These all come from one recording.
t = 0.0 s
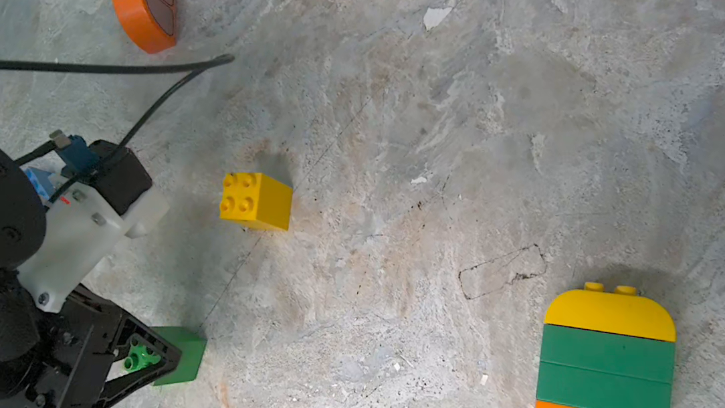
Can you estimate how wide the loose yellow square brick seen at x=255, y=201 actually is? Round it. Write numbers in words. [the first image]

five centimetres

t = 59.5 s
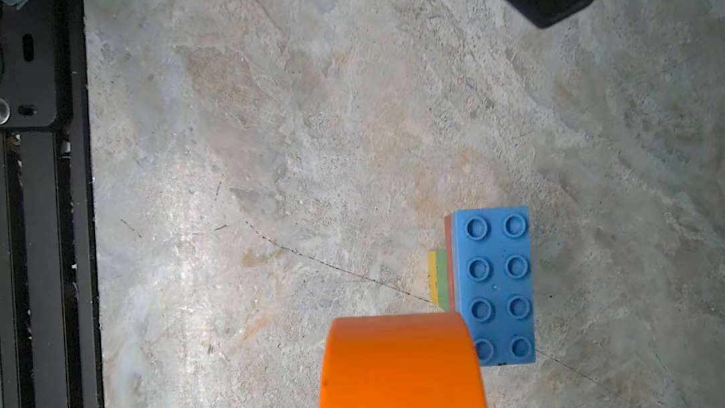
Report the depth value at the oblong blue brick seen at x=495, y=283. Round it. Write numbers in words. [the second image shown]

nineteen centimetres

